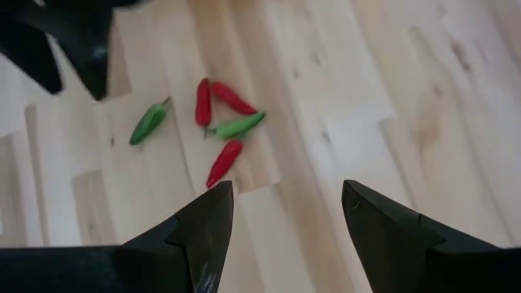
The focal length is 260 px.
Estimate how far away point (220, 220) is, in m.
0.084
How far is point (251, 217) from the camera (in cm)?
26.3
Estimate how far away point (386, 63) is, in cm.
27.4
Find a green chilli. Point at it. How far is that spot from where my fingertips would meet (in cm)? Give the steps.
Where the fingertips would meet: pixel (291, 193), depth ≈ 10.9 cm
Green chilli: pixel (152, 118), depth ≈ 27.9 cm
Forward = object depth - fingertip depth = 27.9 - 10.9 = 17.0 cm
Right of the fingertips ≈ -13.1 cm
Down from the fingertips ≈ -5.0 cm
Total distance = √(forward² + right² + down²) = √(17.0² + (-13.1)² + (-5.0)²) = 22.0 cm
